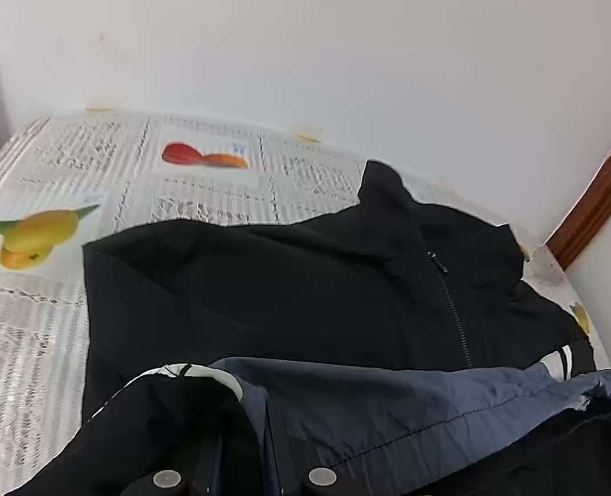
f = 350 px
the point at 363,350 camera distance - 20 centimeters
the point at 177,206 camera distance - 24 centimeters
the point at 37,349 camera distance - 13 centimeters
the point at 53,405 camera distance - 12 centimeters
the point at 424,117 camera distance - 42 centimeters
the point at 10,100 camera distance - 27 centimeters
